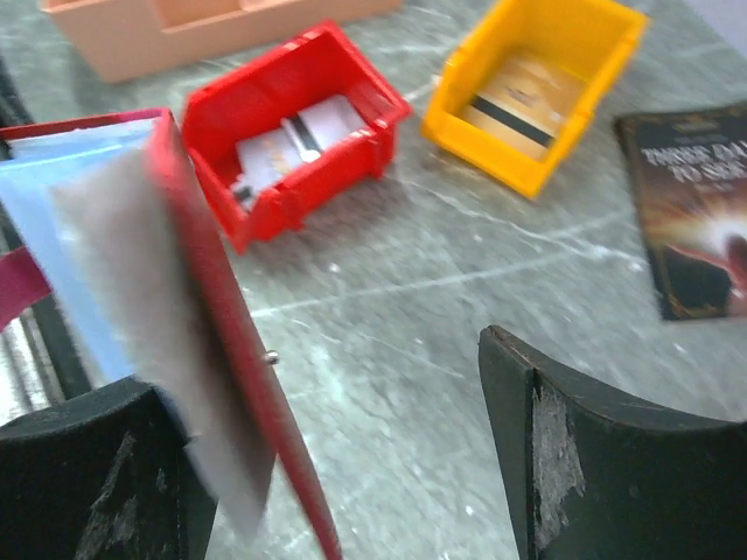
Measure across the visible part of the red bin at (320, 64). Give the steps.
True size ≈ 12.8 cm
Opposite edges: (257, 59), (331, 196)
Size in pixels = √((331 - 257)² + (196 - 59)²) = 156 px
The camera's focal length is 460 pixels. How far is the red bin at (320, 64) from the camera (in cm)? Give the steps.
Distance = focal length × true size / size in pixels = 460 × 12.8 / 156 = 37.7 cm
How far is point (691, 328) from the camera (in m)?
0.387
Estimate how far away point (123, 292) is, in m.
0.076
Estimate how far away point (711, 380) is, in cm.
37.4
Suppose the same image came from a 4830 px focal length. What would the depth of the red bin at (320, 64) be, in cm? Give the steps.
Distance = focal length × true size / size in pixels = 4830 × 12.8 / 156 = 396.3 cm
